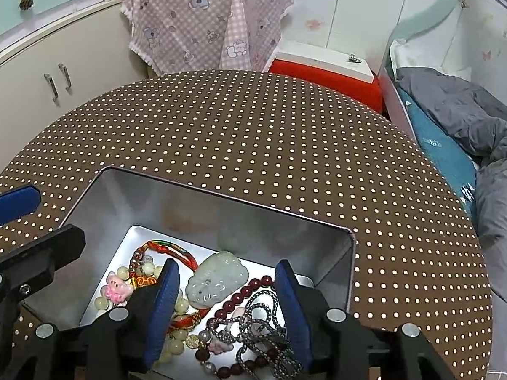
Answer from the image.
Of the pink charm and the pale green jade pendant, how many sit further right in the photo than the pale green jade pendant: none or one? -> none
If a cloth is pulled across the picture starting from the left edge, which gets covered first: the pink charm or the pale green jade pendant? -> the pink charm
